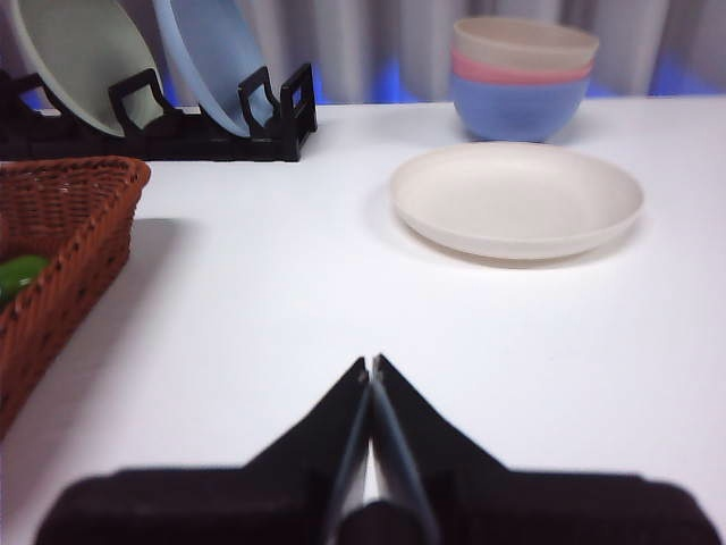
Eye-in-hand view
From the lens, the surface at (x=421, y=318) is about 31.7 cm away.
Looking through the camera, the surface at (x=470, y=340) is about 29.8 cm away.
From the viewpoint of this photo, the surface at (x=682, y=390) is 26.1 cm away.
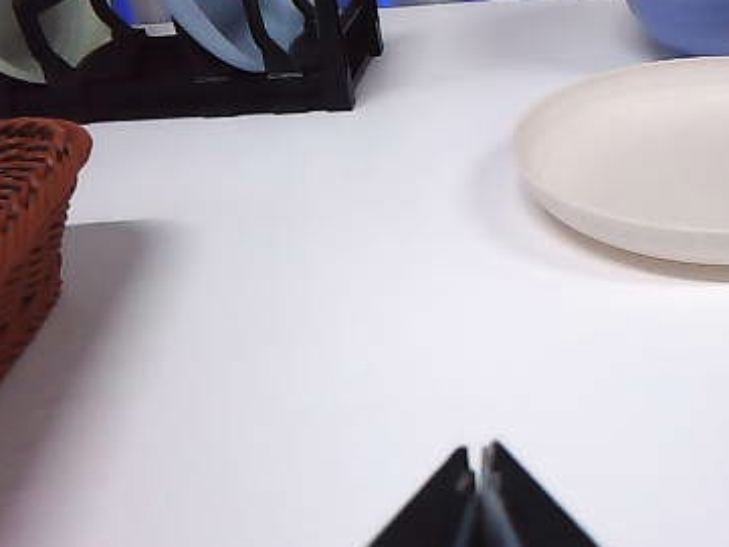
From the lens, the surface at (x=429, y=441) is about 29.6 cm away.
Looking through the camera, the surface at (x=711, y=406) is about 28.6 cm away.
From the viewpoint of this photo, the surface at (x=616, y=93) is 47.4 cm away.
